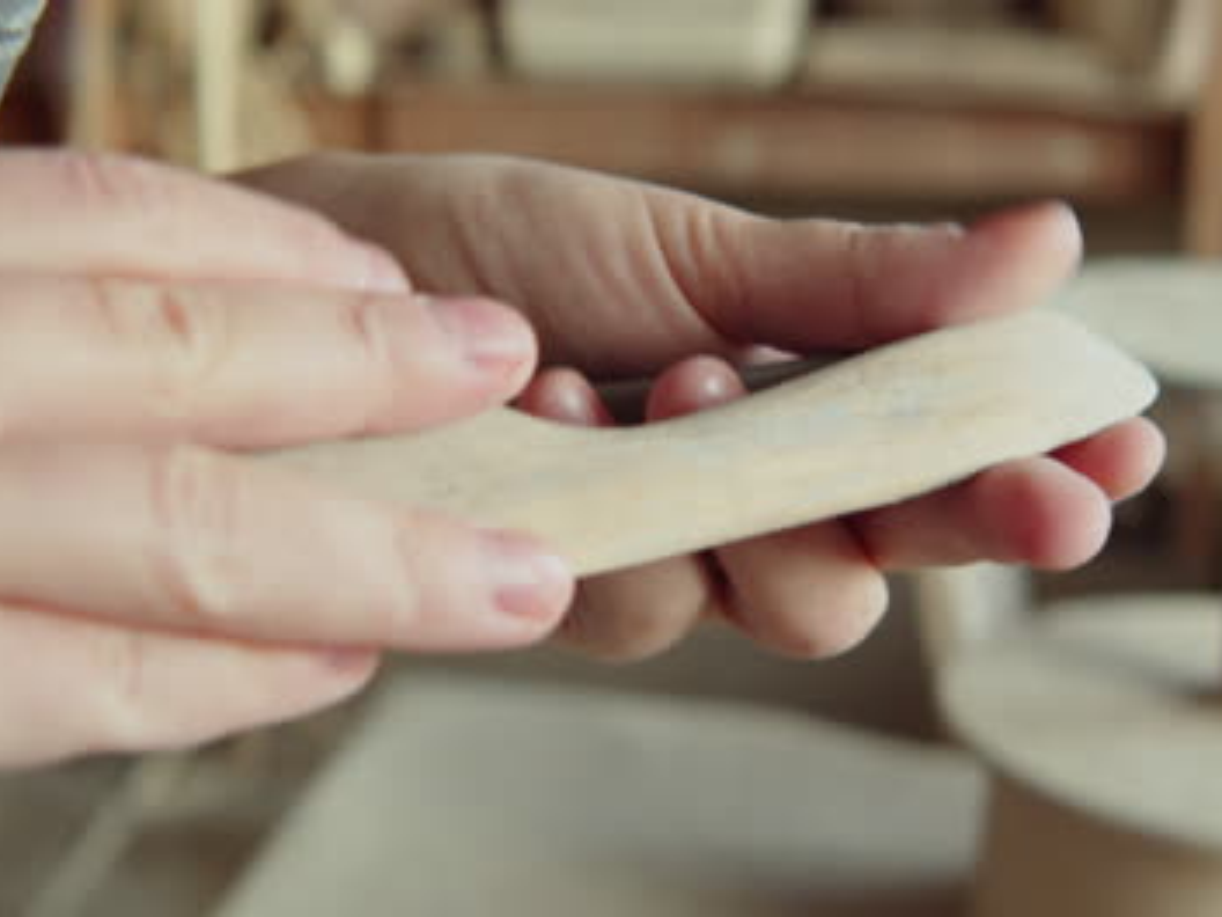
### How far away does the wooden modeling tool at (765, 446) sit from the point where this was shot, in centimeters? Use a full sentence.
From where the picture was taken, the wooden modeling tool at (765, 446) is about 41.8 cm away.

